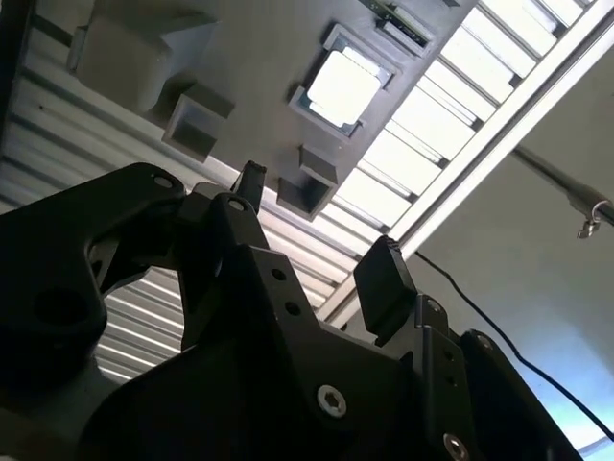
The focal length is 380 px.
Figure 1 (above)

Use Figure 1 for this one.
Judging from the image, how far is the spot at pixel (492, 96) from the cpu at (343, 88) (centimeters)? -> 12.3 centimetres
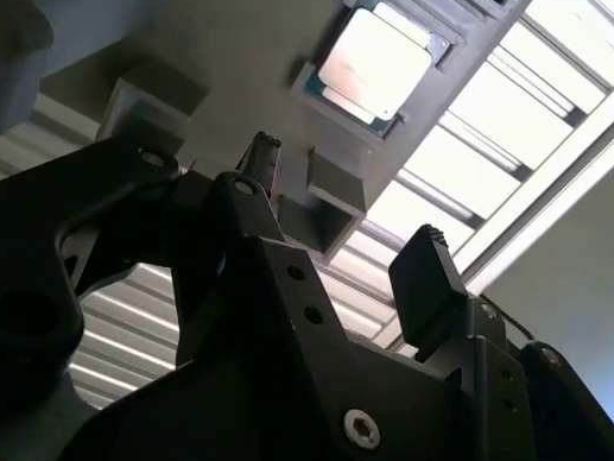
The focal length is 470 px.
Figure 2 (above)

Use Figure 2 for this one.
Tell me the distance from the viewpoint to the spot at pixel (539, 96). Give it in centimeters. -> 23.9 centimetres
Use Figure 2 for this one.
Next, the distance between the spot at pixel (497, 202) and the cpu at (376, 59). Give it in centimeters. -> 12.0 centimetres
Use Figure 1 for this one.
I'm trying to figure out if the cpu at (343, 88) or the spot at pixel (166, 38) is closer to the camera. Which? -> the spot at pixel (166, 38)
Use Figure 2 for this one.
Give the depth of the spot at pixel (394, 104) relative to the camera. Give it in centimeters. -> 22.2 centimetres
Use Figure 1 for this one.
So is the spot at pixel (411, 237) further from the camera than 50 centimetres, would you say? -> no
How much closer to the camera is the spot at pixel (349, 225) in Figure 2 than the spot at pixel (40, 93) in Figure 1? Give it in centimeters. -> 5.5 centimetres
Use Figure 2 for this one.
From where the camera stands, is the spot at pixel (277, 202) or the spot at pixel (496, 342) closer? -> the spot at pixel (496, 342)
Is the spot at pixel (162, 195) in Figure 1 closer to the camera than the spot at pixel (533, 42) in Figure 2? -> yes
